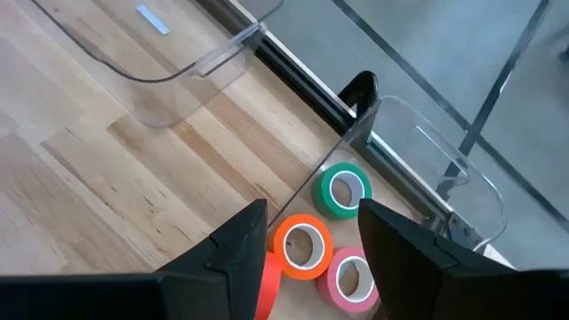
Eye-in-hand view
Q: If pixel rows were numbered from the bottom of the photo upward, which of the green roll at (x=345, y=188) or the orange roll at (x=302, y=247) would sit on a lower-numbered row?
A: the orange roll
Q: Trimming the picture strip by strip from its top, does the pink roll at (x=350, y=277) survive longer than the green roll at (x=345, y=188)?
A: yes
